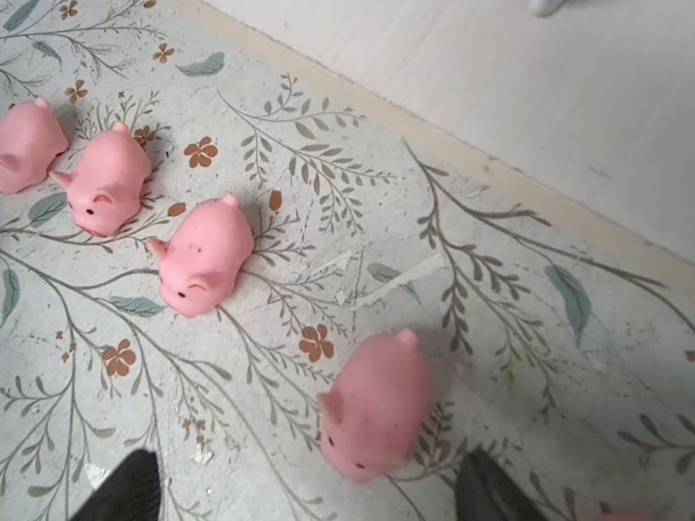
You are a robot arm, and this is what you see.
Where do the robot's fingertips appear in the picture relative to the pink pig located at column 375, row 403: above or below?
The robot's fingertips appear below the pink pig located at column 375, row 403 in the picture.
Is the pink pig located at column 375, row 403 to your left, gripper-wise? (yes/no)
No
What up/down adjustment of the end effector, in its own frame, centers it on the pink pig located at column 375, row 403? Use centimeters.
It's 3.0 centimeters down.
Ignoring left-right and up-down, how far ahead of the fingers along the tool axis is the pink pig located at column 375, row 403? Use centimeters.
The pink pig located at column 375, row 403: 4.4 centimeters.
